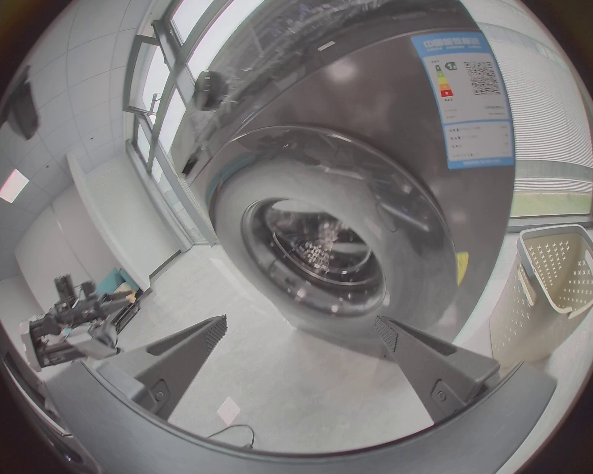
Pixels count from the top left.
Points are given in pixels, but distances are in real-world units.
The estimated distance from the spot at (253, 292) to the spot at (432, 286) is 105.6 centimeters.
From the viewpoint of this photo, the spot at (299, 283) is 43.2 centimeters away.
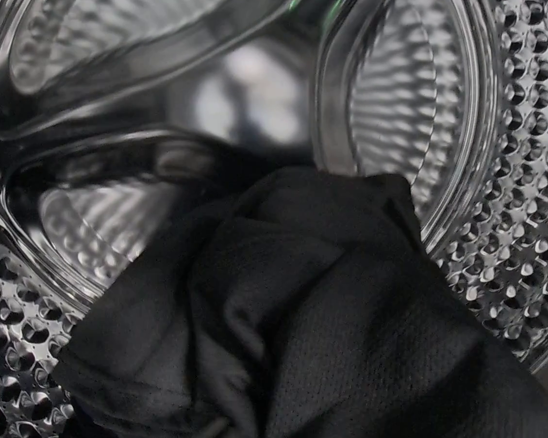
The estimated distance from the spot at (114, 198) to the spot at (101, 244) is 5.5 centimeters.
From the viewpoint of this photo, the spot at (101, 244) is 21.9 centimeters away.
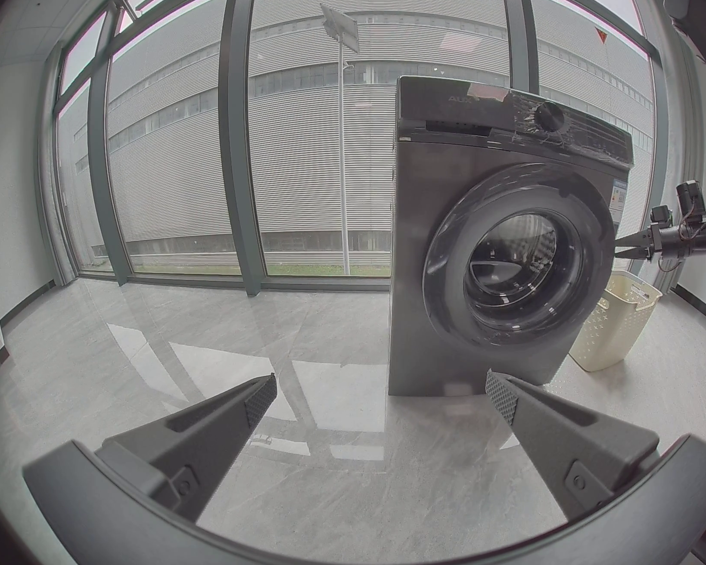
The estimated distance from the spot at (384, 378) to the spot at (354, 404) is 14.3 centimeters.
From the viewpoint of this photo, the spot at (501, 361) is 54.2 centimeters away.
